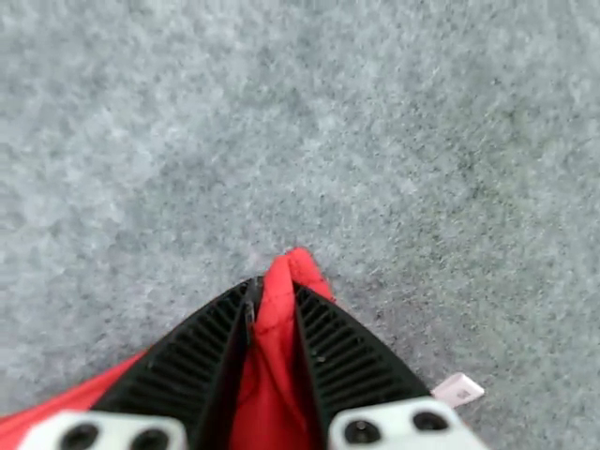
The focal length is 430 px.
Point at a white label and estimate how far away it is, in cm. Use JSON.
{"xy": [456, 389], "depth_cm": 14.8}
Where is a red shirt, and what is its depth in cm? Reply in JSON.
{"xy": [282, 280], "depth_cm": 12.7}
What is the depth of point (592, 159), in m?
0.147
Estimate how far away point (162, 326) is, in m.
0.132
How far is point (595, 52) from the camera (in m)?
0.140
